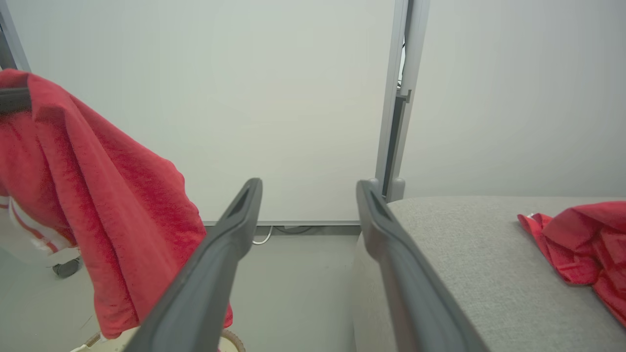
1. What distance separates the spot at column 278, row 246 from the camera? Roughly is fine.
0.81 m
2. What is the depth value of the spot at column 364, row 281? Roughly is fine.
0.38 m
3. Measure the straight-line distance from the spot at column 371, row 272 to the spot at column 278, row 246. Roughly is fine.
0.51 m
4. Estimate the true distance between the spot at column 57, row 146 and the spot at column 307, row 173. Roughly is fine.
0.61 m
5. Estimate the camera's range to the spot at column 486, row 324. Roughly is fine.
0.22 m
6. How much distance separates the camera from the spot at column 422, row 271? Roughly is fine.
0.06 m
7. how far is the spot at column 486, row 324 from the spot at column 364, row 281 in real life
Roughly is fine.
0.19 m
8. What is the depth value of the spot at column 371, row 272? Roughly is fine.
0.36 m
